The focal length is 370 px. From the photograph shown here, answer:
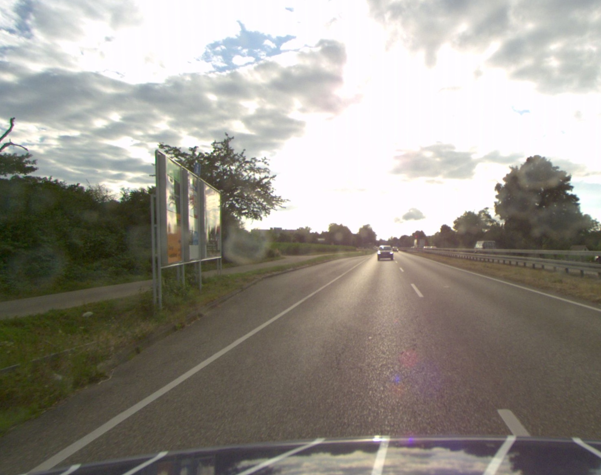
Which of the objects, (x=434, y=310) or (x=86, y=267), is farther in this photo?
(x=86, y=267)

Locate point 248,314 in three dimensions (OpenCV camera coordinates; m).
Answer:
(-1.18, 1.98, 10.02)

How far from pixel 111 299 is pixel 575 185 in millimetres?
51668

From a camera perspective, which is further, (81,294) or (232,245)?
(232,245)

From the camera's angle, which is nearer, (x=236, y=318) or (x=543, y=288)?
(x=236, y=318)

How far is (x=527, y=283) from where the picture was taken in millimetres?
12722

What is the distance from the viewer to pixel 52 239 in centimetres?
1810

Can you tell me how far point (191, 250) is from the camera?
11.6m

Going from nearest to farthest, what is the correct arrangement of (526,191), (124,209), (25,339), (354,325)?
(354,325)
(25,339)
(124,209)
(526,191)

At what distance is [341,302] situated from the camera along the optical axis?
36.1 ft

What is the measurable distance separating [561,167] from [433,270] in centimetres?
3511

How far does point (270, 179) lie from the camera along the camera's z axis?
3126 cm

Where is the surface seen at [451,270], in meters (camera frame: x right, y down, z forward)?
(9.68, 2.08, 22.15)

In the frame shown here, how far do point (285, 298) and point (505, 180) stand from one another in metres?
43.8

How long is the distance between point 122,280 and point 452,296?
1478 centimetres

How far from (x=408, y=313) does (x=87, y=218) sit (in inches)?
736

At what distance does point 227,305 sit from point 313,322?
403 cm

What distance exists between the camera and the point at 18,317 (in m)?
11.2

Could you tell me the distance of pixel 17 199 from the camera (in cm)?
1792

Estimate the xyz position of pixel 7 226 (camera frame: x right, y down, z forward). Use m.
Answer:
(-10.43, -0.35, 16.81)

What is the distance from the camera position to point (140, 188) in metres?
30.2

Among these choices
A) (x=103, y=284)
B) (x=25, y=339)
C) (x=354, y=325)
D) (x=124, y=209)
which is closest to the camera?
(x=354, y=325)

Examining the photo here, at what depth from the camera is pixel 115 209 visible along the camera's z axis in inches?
1040
